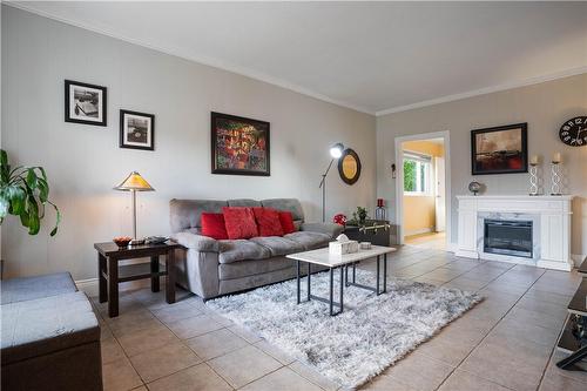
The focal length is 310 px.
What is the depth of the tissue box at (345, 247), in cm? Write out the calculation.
Edge pixels: (328, 248), (359, 247)
Physical size ~ 28.0 cm
Apparent size = sqrt((359 - 328)**2 + (248 - 247)**2) = 31 px
Distance = focal length * physical size / apparent size = 310 * 28.0 / 31 = 280.0 cm
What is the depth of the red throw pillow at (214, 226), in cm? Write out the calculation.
Edge pixels: (200, 226), (225, 226)
Physical size ~ 27.7 cm
Apparent size = 225 - 200 = 25 px
Distance = focal length * physical size / apparent size = 310 * 27.7 / 25 = 343.5 cm
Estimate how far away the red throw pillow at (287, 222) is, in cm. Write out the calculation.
Edge pixels: (284, 211), (290, 233)
Physical size ~ 30.9 cm
Apparent size = sqrt((290 - 284)**2 + (233 - 211)**2) = 23 px
Distance = focal length * physical size / apparent size = 310 * 30.9 / 23 = 416.5 cm
